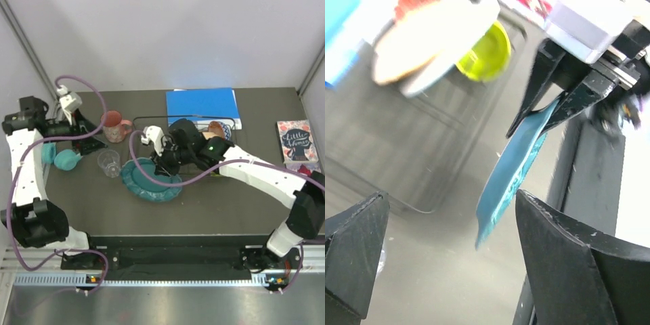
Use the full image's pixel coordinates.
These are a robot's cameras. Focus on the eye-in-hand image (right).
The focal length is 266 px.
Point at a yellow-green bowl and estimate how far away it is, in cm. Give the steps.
Position in the image: (490, 51)
Edge pixels: (468, 78), (508, 36)
Apparent size = √((508 − 468)² + (78 − 36)²) = 58 px
Actual size ≈ 10.3 cm
Depth = focal length × actual size / apparent size = 266 × 10.3 / 58 = 47.2 cm
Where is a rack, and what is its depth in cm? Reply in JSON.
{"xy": [364, 156], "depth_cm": 43.0}
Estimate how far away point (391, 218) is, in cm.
40.7
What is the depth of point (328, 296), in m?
0.078
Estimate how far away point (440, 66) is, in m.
0.339
